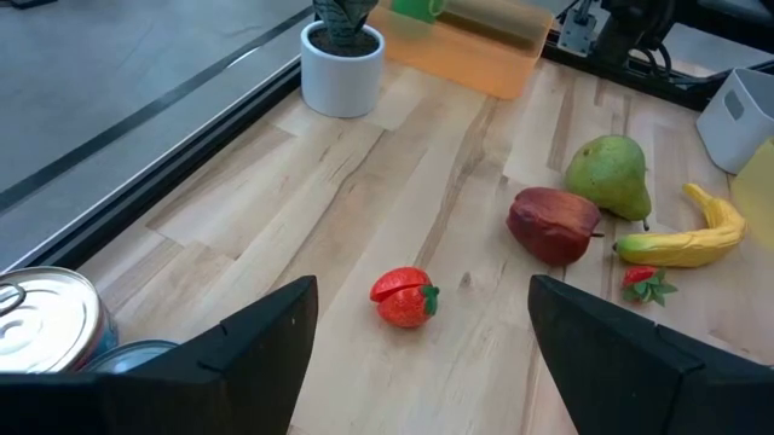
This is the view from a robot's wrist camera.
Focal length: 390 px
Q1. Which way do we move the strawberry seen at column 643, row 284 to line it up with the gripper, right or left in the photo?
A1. left

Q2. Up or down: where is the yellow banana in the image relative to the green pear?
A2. down

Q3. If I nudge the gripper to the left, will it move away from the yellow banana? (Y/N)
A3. Y

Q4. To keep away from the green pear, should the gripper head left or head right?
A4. left

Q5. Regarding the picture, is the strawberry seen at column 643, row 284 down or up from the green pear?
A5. down

